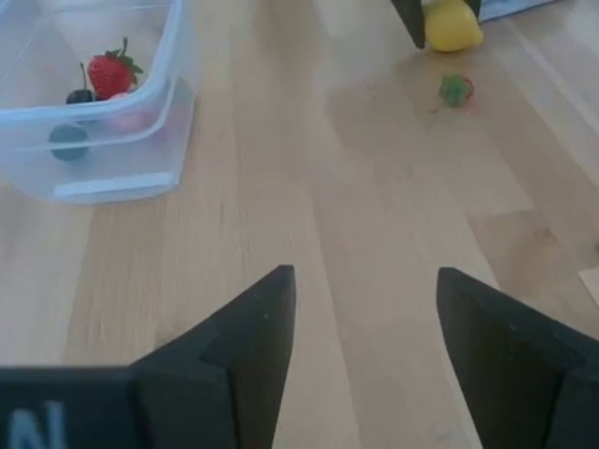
> Looking at this photo, would you say point 271,231 is nearer to the camera than point 227,100? Return a boolean.
True
> whether point 245,91 is farther from the viewer than point 8,348
Return a boolean.
True
> am i right that point 409,372 is further from camera than point 418,100
Return a boolean.
False
> What is the distance between the camera and point 447,177?
256 mm
